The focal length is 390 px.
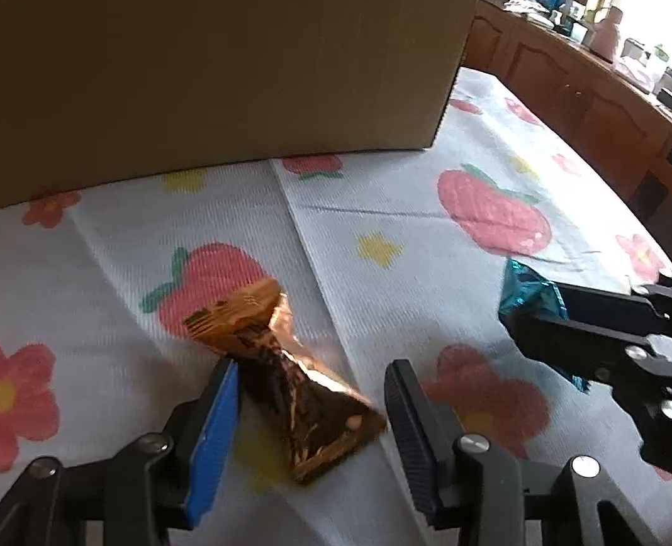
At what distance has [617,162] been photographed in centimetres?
100.2

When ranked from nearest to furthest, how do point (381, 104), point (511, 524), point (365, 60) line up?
1. point (511, 524)
2. point (365, 60)
3. point (381, 104)

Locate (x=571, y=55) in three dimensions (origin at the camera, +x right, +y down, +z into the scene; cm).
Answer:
(85.2, -76.9, 102.9)

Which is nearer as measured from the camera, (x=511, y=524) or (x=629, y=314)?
(x=511, y=524)

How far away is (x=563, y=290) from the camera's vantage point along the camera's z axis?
0.457 ft

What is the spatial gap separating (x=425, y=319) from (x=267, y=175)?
110 mm

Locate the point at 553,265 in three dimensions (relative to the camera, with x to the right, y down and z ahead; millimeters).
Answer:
(123, -4, 194)

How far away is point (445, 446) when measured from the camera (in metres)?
0.08

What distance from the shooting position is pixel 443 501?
6.6cm

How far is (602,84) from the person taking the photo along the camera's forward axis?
95.4cm

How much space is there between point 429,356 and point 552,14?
5.875 ft

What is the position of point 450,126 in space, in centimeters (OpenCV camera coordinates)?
(9.1, -11.3, 27.8)

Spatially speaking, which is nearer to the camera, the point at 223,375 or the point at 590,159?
the point at 223,375

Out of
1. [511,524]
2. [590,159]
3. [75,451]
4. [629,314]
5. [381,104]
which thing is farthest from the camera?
[590,159]

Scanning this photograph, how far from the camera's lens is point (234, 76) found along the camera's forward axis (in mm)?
159

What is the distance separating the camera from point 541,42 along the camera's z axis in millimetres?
1127

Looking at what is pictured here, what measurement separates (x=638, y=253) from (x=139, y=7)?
0.34 meters

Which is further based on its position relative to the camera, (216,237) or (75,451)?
(216,237)

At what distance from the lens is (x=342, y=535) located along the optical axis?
9.7 cm

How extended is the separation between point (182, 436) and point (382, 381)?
0.08 metres

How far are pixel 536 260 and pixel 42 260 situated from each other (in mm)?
250

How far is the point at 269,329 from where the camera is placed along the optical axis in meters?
0.12

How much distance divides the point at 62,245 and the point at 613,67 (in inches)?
61.91
